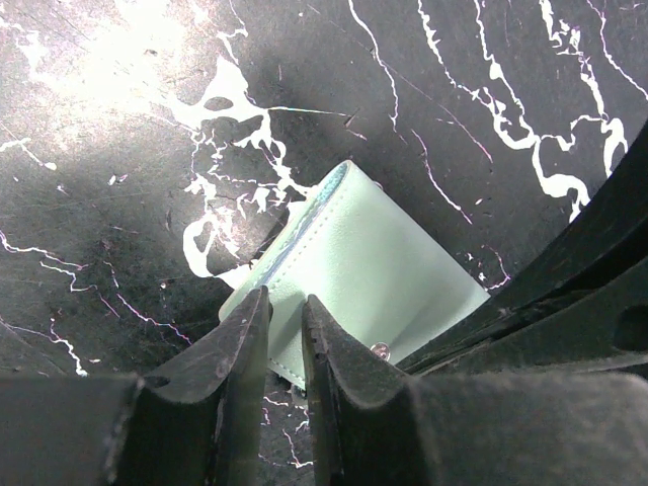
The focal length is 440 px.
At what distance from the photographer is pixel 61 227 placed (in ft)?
0.423

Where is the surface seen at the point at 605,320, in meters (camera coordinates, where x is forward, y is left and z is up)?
(0.087, -0.053, -0.015)

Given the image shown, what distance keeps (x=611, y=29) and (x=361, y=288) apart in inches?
7.47

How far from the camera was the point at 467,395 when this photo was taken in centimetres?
3.4

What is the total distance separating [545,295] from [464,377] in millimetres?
79

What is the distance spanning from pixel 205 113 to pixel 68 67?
0.139 feet

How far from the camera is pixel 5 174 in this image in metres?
0.120

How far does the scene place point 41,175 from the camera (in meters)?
0.124

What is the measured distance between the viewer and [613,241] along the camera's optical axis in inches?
3.60

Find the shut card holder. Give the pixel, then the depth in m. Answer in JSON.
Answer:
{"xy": [363, 268], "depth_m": 0.164}

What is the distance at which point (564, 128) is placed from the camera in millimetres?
225

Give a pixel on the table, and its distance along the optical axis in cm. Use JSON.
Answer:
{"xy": [120, 62], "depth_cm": 13.0}

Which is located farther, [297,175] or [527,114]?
[527,114]

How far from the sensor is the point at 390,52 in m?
0.173

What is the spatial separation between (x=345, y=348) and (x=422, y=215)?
0.364 ft

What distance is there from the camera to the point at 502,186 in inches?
8.36

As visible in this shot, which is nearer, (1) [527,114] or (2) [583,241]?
(2) [583,241]

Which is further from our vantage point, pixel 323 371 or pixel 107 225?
pixel 107 225

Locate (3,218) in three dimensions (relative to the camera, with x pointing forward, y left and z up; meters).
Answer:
(0.121, 0.095, 0.007)
